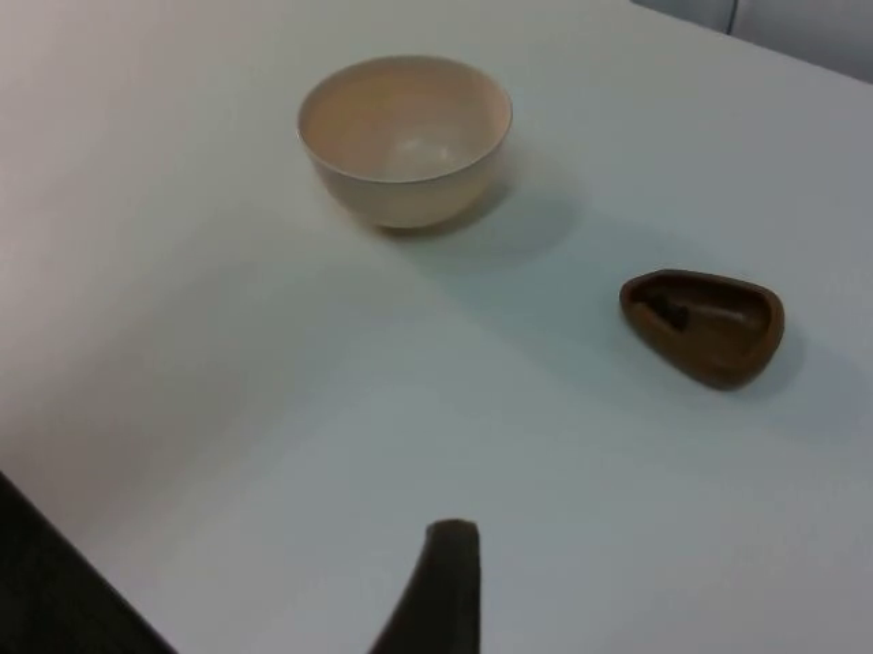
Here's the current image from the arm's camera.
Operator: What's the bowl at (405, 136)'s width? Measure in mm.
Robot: It's about 134 mm across.
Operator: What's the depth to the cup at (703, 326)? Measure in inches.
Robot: It's about 20.0 in away.
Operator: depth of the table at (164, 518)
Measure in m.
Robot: Its depth is about 0.439 m.
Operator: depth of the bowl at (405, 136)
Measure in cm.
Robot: Its depth is about 63.0 cm.
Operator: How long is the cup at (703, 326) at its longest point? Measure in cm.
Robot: About 9.5 cm.
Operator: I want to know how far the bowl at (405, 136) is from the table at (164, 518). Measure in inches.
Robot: Estimated: 13.3 in.
